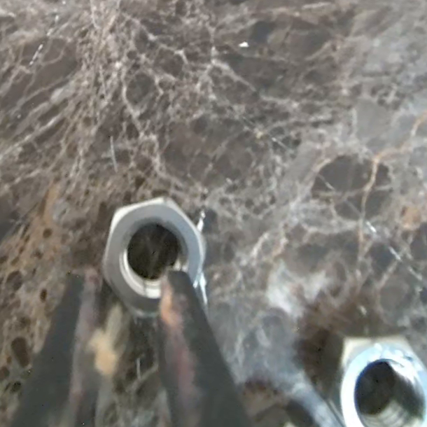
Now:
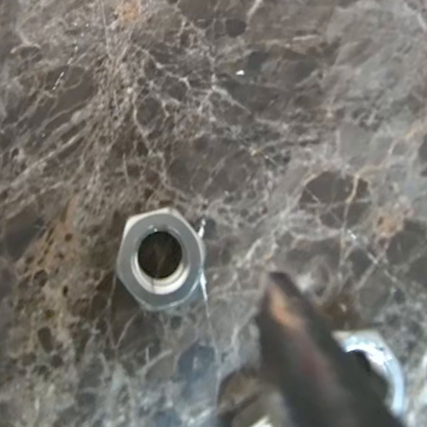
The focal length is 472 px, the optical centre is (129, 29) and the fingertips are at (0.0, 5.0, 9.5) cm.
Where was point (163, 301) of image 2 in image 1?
[156, 306]
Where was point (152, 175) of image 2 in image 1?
[143, 161]
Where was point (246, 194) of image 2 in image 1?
[251, 182]
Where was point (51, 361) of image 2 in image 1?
[26, 377]
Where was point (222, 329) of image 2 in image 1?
[224, 337]
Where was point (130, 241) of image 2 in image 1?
[118, 236]
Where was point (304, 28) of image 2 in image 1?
out of view
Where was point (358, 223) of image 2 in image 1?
[378, 214]
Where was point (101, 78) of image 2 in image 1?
[86, 51]
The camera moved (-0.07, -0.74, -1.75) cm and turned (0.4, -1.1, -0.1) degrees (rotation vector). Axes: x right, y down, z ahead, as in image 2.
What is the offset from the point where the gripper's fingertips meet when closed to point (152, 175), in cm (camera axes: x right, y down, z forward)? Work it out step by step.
Same point in image 1: (143, 161)
Lens distortion: small, but non-square pixels can throw off triangulation
Depth by eye ≈ 13.5 cm
Right of the camera ≈ 0.7 cm
Down from the camera ≈ 3.9 cm
From the fingertips = (right, down, depth) - fingertips = (0.7, 3.9, 13.5) - (0.0, 5.0, 9.5) = (0.7, -1.1, 4.0) cm
Between the fingers? no
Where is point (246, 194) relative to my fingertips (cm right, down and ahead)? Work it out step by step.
Same point in image 1: (251, 182)
Lens distortion: small
Corrected for the turn = (251, 182) rotated by (-0.4, 1.1, 0.1) degrees = (261, 187)
Disparity in x = 261 - 246 = 15 px
Pixels from centre = 261 - 129 = 132 px
Depth = (focal length * move right - pixels from centre * move ahead) / disparity = (472 * (-0.07) - 132 * (-1.75)) / 15 = (-33.04 - (-231)) / 15 = 197.96 / 15 = 13.2 cm
Right of the camera ≈ 3.3 cm
Down from the camera ≈ 4.3 cm
From the fingertips = (right, down, depth) - fingertips = (3.3, 4.3, 13.2) - (0.0, 5.0, 9.5) = (3.3, -0.7, 3.7) cm
Between the fingers? no
